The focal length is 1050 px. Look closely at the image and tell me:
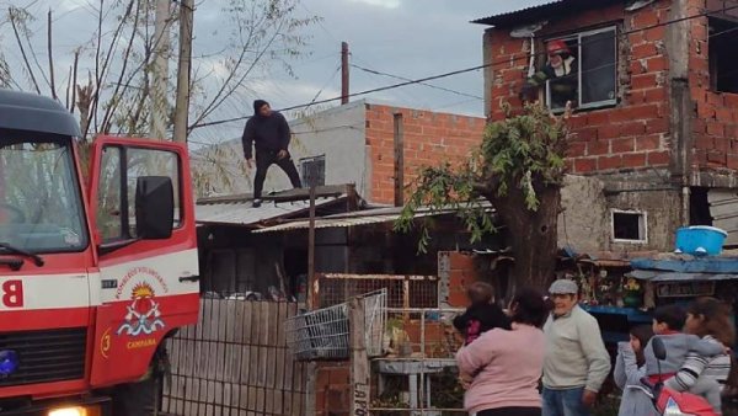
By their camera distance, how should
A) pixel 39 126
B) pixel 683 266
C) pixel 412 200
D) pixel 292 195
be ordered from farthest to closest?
pixel 292 195, pixel 412 200, pixel 683 266, pixel 39 126

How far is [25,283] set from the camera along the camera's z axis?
18.1 feet

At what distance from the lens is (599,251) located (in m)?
12.7

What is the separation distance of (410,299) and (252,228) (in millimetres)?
3368

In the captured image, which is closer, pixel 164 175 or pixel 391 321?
pixel 164 175

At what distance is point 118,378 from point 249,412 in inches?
178

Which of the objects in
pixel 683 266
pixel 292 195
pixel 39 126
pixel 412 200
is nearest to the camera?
pixel 39 126

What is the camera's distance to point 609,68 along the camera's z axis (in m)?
14.3

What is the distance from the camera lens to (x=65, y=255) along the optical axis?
5824 mm

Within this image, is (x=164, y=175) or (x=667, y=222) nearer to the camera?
(x=164, y=175)

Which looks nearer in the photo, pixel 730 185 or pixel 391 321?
pixel 391 321

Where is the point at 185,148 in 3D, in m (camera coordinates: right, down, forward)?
(-1.25, -0.40, 7.10)

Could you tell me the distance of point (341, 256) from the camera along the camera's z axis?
545 inches

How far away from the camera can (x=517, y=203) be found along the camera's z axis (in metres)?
11.3

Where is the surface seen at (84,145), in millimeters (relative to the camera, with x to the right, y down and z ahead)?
(-2160, -471, 7949)

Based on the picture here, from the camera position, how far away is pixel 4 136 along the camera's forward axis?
5922 millimetres

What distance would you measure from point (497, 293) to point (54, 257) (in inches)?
291

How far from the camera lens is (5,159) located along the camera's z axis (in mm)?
5898

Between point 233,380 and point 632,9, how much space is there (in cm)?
739

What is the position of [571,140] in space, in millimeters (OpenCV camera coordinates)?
(2739, -907, 14188)

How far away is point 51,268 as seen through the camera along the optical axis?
568cm

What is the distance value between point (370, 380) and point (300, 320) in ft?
2.87

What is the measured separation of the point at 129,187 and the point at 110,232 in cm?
30
